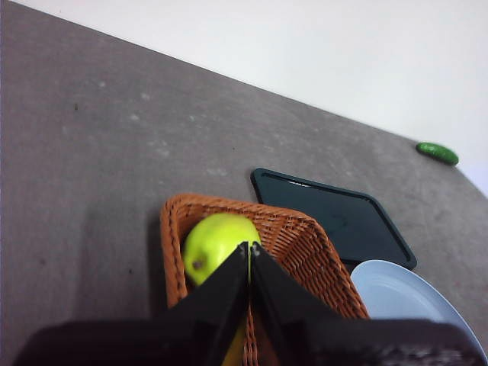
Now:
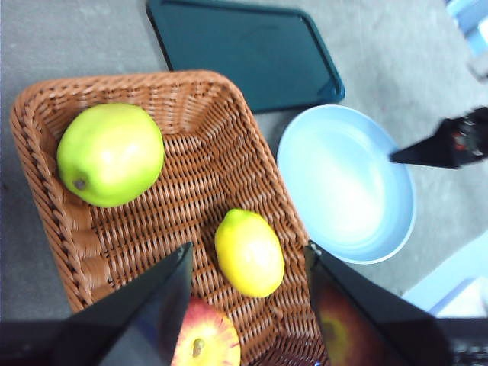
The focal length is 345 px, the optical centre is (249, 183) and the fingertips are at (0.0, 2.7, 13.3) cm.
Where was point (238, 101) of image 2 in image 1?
[322, 235]
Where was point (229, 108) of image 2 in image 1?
[313, 242]
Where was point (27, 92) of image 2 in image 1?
[175, 196]
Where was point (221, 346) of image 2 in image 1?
out of view
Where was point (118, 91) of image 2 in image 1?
[232, 211]
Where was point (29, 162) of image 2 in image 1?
[168, 239]
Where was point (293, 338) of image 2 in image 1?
out of view
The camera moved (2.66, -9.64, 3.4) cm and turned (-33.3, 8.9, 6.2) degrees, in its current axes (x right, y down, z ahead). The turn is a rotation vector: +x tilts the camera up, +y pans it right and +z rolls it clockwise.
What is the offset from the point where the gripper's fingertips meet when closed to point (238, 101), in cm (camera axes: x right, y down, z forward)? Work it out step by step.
In image 1: (322, 235)
Lens distortion: small
Corrected for the turn = (322, 235) rotated by (33.3, -8.9, -6.2) degrees = (264, 19)
Disparity in y = 19 − 101 = -82 px
Pixels from centre = 19 − 183 = -164 px
Depth = (focal length × move down − pixels from centre × move ahead) / disparity = (345 × (-9.64) − (-164) × 3.4) / (-82) = (-3325.8 − (-557.6)) / (-82) = -2768.2 / (-82) = 33.8 cm
Right of the camera = (x − centre x) × depth / focal length = (238 − 249) × 33.8 / 345 = -1.1 cm
Down from the camera = (y − centre y) × depth / focal length = (101 − 183) × 33.8 / 345 = -8.0 cm
From the fingertips = (right, down, depth) − fingertips = (-1.1, -8.0, 33.8) − (0.0, 2.7, 13.3) = (-1.1, -10.7, 20.5) cm
Between the fingers? no
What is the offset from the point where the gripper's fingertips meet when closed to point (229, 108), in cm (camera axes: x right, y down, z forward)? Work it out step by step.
In image 1: (313, 242)
Lens distortion: small
Corrected for the turn = (313, 242) rotated by (33.3, -8.9, -6.2) degrees = (255, 28)
Disparity in y = 28 − 108 = -80 px
Pixels from centre = 28 − 183 = -155 px
Depth = (focal length × move down − pixels from centre × move ahead) / disparity = (345 × (-9.64) − (-155) × 3.4) / (-80) = (-3325.8 − (-527)) / (-80) = -2798.8 / (-80) = 35.0 cm
Right of the camera = (x − centre x) × depth / focal length = (229 − 249) × 35.0 / 345 = -2.0 cm
Down from the camera = (y − centre y) × depth / focal length = (108 − 183) × 35.0 / 345 = -7.6 cm
From the fingertips = (right, down, depth) − fingertips = (-2.0, -7.6, 35.0) − (0.0, 2.7, 13.3) = (-2.0, -10.3, 21.7) cm
Between the fingers? no
